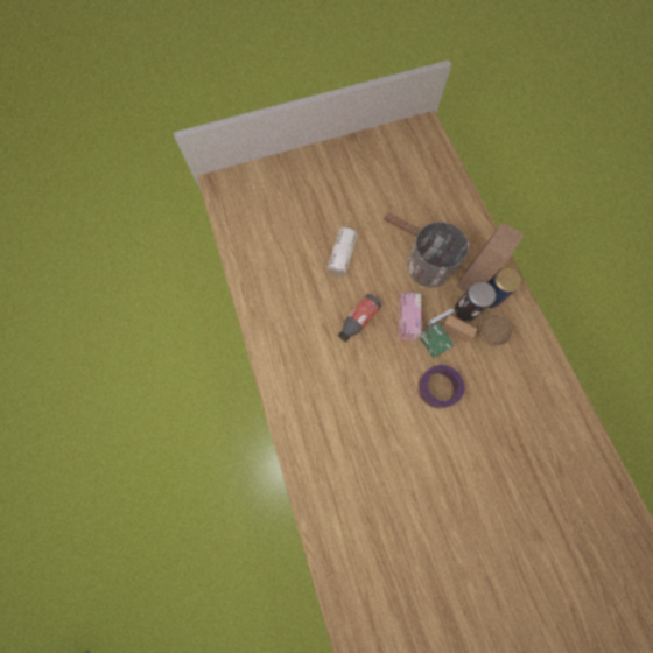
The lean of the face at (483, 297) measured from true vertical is 88°.
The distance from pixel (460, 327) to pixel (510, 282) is 16.0 centimetres.
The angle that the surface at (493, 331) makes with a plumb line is 90°.
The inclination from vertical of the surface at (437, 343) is 90°.
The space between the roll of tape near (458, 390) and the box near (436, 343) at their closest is 2.6 centimetres.
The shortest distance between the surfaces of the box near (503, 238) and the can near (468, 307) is 1.3 centimetres.
